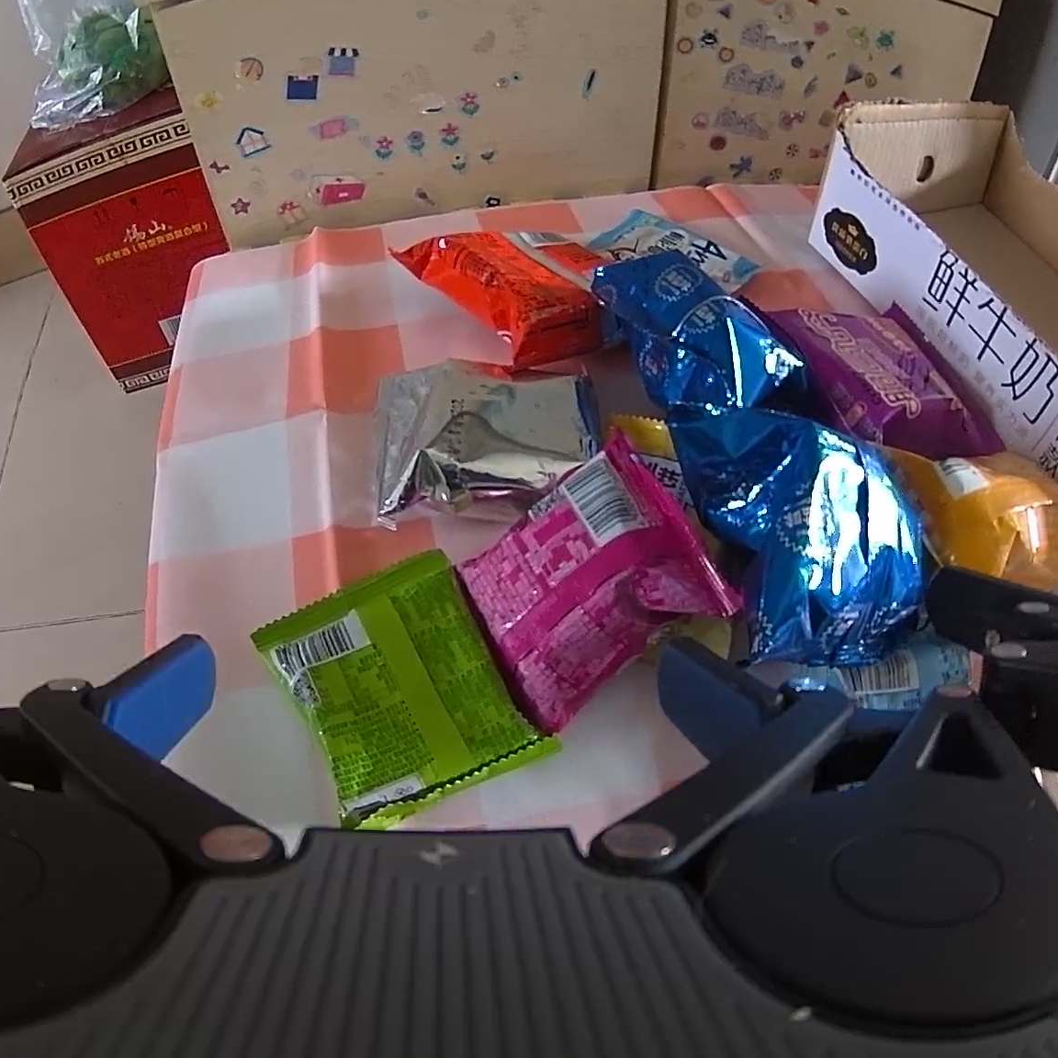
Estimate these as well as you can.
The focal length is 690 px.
Question: Pretend the robot grabs the yellow packet seen at column 994, row 516 and brings it to the green packet seen at column 387, row 666. Does the gripper carry it left or right in the frame?
Answer: left

Question: So the gripper opens to 9 cm. Is the green packet seen at column 387, row 666 too wide for it? Write 1 for yes and 0 for no.
Answer: 0

Question: The cardboard box seen at column 111, row 197 stays where it is. Does the yellow packet seen at column 994, row 516 need to be moved left or right to reach it?
Answer: left

Question: i need to know: does the green packet seen at column 387, row 666 go farther from the camera or closer to the camera when it's moved to the cardboard box seen at column 111, row 197?
Answer: farther

Question: In the image, to move the cardboard box seen at column 111, row 197 to the yellow packet seen at column 994, row 516, is the direction down or up?
Answer: down

Question: Toward the cardboard box seen at column 111, row 197 in the image: is the green packet seen at column 387, row 666 moved up or down?
Answer: up

Question: which direction in depth does the yellow packet seen at column 994, row 516 travel to get to the cardboard box seen at column 111, row 197: farther from the camera or closer to it?
Answer: farther

